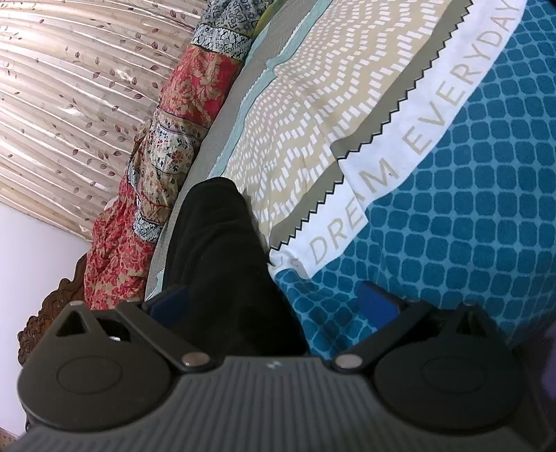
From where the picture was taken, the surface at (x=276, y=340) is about 15.1 cm away.
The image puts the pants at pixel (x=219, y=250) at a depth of 21.5 cm.
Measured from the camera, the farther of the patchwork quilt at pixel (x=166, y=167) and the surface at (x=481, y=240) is the patchwork quilt at pixel (x=166, y=167).
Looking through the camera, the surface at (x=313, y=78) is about 25.2 cm away.
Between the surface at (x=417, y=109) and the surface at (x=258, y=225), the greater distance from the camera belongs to the surface at (x=258, y=225).
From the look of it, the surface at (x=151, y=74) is 106.2 cm from the camera.
